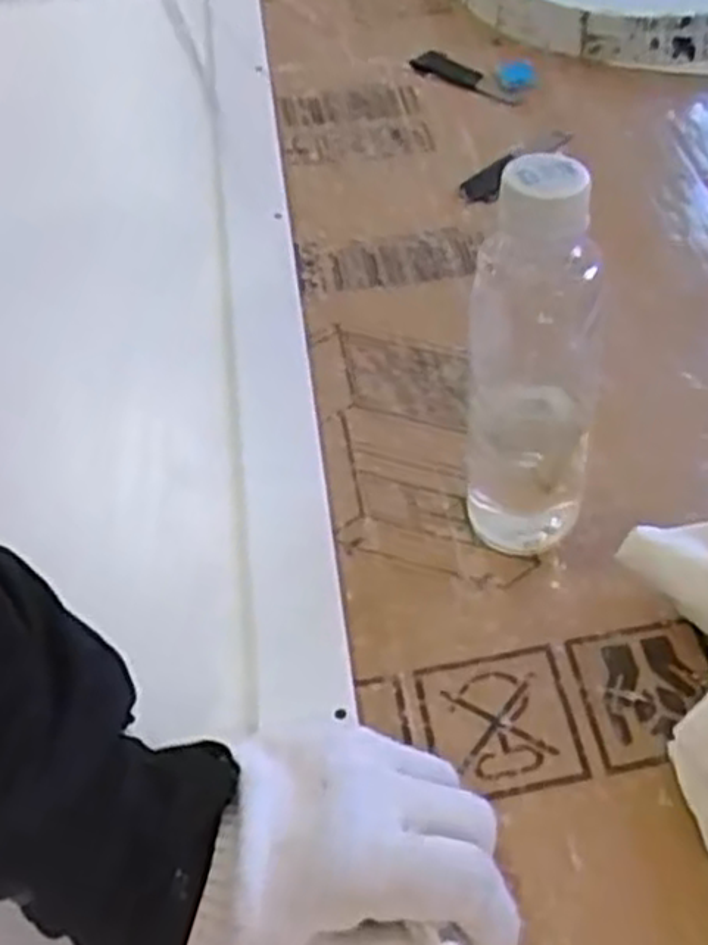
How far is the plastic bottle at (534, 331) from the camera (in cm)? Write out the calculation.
Edges: (541, 153), (526, 557)
Real size ≈ 17.2 cm
Size in pixels = sqrt((541 - 526)^2 + (557 - 153)^2) = 404 px
Focal length ≈ 1000 px
Depth = focal length * real size / size in pixels = 1000 * 17.2 / 404 = 42.6 cm
